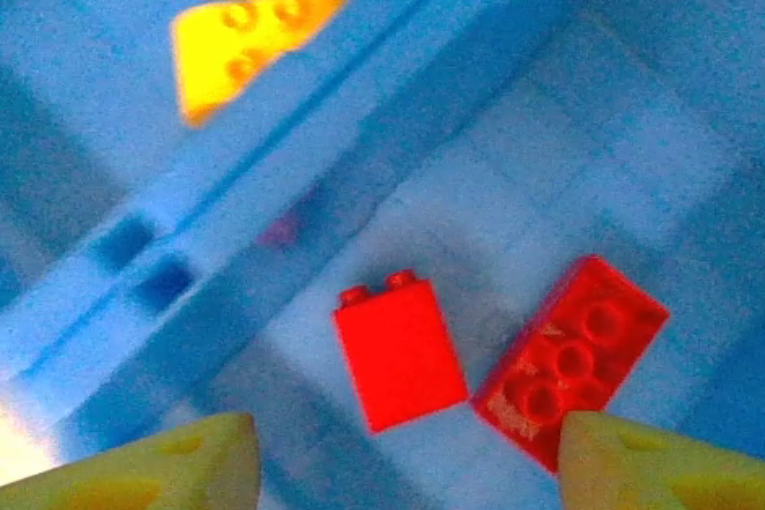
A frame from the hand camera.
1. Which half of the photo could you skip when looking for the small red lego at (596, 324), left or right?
left
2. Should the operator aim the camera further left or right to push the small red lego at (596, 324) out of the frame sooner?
left
